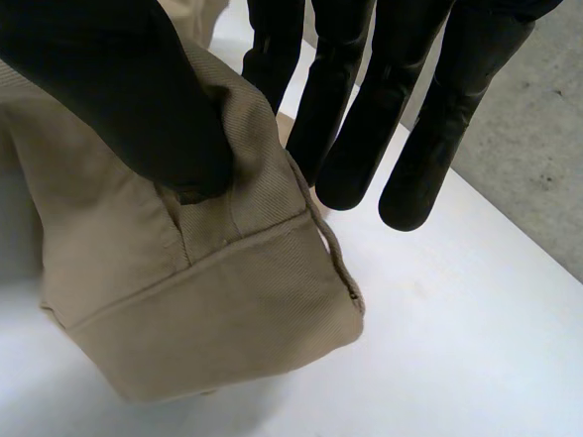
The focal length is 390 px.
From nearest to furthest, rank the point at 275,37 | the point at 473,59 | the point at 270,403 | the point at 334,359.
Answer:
the point at 473,59 < the point at 275,37 < the point at 270,403 < the point at 334,359

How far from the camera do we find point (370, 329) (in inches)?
10.63

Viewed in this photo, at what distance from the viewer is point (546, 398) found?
31.5 cm

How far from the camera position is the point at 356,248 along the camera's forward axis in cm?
32.8

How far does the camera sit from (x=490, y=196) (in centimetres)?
60.6

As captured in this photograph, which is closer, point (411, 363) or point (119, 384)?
point (119, 384)

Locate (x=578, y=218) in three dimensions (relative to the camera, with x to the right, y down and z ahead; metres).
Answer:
(0.398, 0.000, 0.545)

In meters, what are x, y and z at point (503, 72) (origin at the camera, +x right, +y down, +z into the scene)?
(0.301, -0.208, 0.558)

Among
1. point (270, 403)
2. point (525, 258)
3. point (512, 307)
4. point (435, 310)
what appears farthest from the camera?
point (525, 258)

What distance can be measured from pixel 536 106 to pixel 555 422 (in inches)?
16.52

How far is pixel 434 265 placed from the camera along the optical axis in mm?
374

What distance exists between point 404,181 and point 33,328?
16.4 centimetres

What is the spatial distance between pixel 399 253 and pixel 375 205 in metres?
0.061

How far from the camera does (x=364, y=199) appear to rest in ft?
1.295

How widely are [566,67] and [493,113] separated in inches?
3.91

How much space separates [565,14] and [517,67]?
7.6 centimetres

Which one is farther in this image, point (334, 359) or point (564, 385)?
point (564, 385)

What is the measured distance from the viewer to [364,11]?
4.78 inches

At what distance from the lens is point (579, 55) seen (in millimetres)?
503

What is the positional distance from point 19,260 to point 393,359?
224 millimetres

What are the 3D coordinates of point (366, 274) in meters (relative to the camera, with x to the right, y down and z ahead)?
(0.059, 0.045, 0.310)

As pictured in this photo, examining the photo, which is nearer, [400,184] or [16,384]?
[400,184]

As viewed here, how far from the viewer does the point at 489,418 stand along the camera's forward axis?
26.7cm
